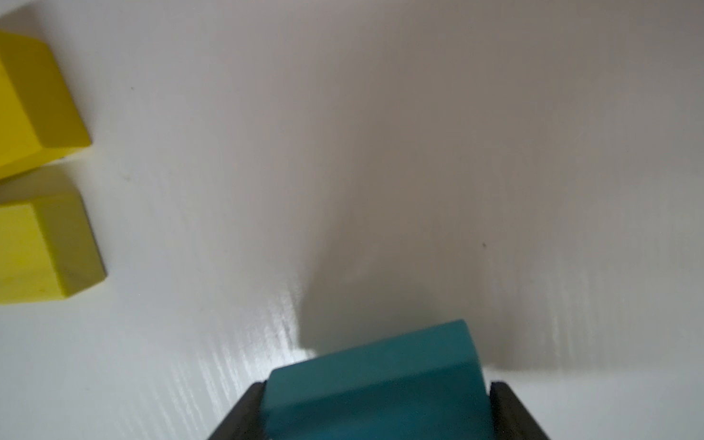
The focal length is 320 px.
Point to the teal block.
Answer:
(371, 368)

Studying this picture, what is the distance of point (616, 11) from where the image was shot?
0.261ft

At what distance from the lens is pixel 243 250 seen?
4.19 inches

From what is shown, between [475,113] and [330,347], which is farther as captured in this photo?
[330,347]

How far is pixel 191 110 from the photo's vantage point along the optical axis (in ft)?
0.321

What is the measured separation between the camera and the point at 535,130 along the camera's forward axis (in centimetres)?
8.8

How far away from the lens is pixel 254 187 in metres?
0.101

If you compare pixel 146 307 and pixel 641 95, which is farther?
pixel 146 307

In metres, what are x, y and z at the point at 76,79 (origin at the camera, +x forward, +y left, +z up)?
(0.101, 0.081, 0.039)

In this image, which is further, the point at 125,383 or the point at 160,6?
the point at 125,383

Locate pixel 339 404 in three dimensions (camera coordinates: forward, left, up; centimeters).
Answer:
(8.2, 0.3, -4.4)

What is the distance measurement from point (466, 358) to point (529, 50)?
0.078 m

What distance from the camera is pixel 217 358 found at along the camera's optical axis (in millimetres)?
116

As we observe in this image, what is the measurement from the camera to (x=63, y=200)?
4.09 inches

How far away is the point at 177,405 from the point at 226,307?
43 millimetres

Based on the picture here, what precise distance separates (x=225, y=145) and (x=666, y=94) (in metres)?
0.124

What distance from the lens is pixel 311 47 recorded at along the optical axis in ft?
0.297

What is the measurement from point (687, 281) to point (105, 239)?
7.25 inches
